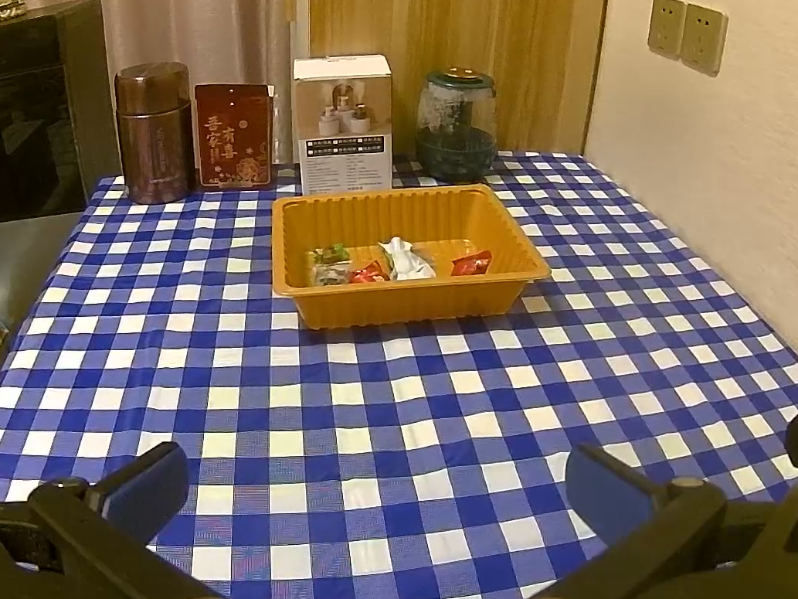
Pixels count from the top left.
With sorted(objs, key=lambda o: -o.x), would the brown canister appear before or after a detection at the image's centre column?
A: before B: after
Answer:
B
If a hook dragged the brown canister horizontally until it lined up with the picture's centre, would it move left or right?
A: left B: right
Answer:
B
